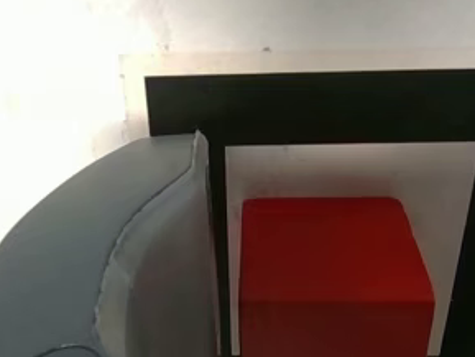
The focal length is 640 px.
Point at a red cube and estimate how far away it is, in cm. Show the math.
Position in the image: (337, 296)
Endpoints: (239, 297), (433, 297)
Size in pixels = 433 − 239 = 194 px
Physical size ≈ 3.8 cm
Depth = focal length × physical size ÷ size in pixels = 640 × 3.8 ÷ 194 = 12.5 cm
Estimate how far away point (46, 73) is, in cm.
15.1
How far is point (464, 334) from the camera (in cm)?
18.5
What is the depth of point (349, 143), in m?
0.156
